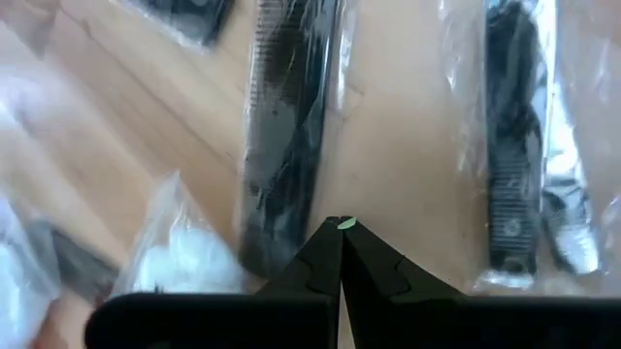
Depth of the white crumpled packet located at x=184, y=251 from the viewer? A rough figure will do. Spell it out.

Thirteen centimetres

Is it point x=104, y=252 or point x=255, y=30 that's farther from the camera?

Point x=104, y=252

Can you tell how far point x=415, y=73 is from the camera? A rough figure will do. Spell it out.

Nine centimetres

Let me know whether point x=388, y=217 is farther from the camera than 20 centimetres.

No

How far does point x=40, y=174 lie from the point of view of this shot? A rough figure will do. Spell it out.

Seventeen centimetres

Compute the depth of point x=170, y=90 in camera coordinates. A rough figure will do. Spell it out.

Thirteen centimetres

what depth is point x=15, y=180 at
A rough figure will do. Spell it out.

Eighteen centimetres

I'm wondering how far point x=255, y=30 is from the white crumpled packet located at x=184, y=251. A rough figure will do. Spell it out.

Nine centimetres

